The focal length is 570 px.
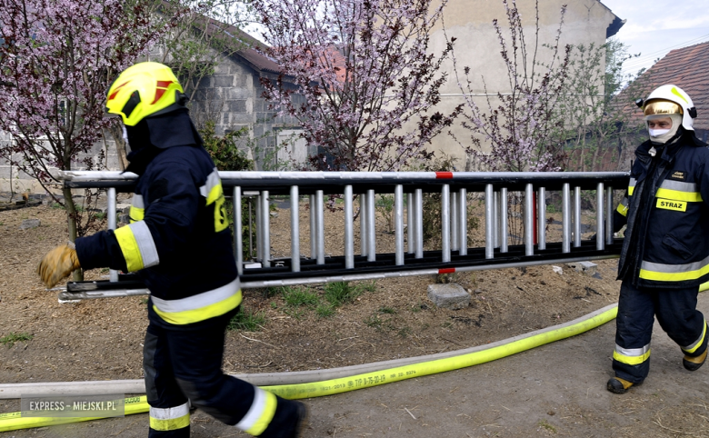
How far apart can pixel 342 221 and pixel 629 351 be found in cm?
557

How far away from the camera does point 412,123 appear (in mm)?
15383

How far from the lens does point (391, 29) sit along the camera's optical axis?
5641 millimetres

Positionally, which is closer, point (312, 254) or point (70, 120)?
point (312, 254)

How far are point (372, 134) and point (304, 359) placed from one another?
258 centimetres

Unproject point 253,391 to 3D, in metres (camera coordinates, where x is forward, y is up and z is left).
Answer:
(2.74, -0.83, 0.49)

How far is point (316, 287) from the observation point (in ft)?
19.9

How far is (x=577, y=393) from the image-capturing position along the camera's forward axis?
3914 mm

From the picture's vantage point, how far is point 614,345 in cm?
488

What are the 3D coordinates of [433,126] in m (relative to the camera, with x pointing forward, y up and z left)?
(6.05, 0.99, -0.84)

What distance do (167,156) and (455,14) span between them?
14334 millimetres

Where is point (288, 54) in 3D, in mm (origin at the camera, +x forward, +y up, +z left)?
(5773, 1671, 671)

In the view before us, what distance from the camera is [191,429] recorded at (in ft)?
11.0

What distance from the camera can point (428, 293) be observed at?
5891 millimetres

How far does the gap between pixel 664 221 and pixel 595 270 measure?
4.06 metres

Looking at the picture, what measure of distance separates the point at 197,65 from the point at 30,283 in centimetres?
745

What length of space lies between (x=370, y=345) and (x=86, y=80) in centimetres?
393

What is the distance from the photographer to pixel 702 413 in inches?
144

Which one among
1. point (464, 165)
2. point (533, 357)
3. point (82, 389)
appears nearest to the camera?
point (82, 389)

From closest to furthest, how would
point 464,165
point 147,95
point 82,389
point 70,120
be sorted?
point 147,95, point 82,389, point 70,120, point 464,165

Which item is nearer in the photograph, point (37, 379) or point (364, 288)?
point (37, 379)

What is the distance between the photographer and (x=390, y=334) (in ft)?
16.7

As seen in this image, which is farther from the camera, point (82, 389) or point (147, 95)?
point (82, 389)
